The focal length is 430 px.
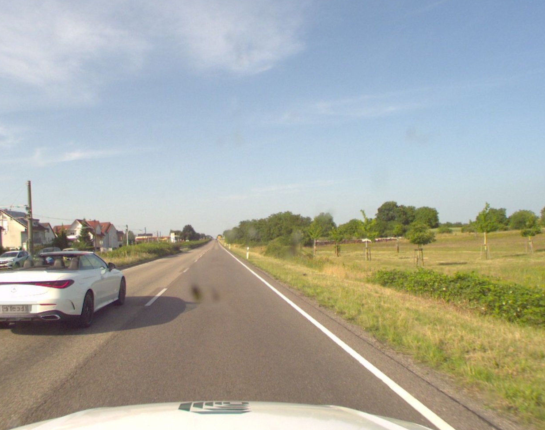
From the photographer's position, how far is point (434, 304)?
40.7 feet

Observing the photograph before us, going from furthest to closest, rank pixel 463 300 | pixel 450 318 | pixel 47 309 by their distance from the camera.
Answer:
pixel 463 300 > pixel 450 318 > pixel 47 309

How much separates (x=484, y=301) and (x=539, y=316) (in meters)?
1.60

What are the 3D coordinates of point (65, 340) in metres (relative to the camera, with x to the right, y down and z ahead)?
(-3.22, 1.92, 6.14)

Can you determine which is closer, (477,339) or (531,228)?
(477,339)

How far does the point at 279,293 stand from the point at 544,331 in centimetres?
630

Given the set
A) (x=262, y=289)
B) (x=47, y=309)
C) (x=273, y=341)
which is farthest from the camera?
(x=262, y=289)

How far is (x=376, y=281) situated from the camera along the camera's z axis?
60.7 ft

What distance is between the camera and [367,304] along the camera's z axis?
10847 mm

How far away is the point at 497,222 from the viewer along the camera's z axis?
4337 centimetres

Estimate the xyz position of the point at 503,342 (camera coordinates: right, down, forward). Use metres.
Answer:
(3.17, 1.80, 6.52)

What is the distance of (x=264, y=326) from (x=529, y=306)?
21.2 ft

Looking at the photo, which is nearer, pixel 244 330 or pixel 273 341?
pixel 273 341

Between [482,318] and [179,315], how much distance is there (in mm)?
6704

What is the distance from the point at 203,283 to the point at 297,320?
26.9 feet

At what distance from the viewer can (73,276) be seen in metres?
6.98

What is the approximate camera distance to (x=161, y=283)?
52.8 feet

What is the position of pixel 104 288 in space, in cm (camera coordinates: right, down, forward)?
(-354, 152, 850)

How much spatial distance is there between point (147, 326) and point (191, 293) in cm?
510

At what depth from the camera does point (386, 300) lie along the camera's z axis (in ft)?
36.1

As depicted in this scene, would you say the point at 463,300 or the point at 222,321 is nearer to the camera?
the point at 222,321

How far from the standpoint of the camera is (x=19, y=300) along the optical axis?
5.36 metres

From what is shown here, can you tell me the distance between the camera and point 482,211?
44.4m
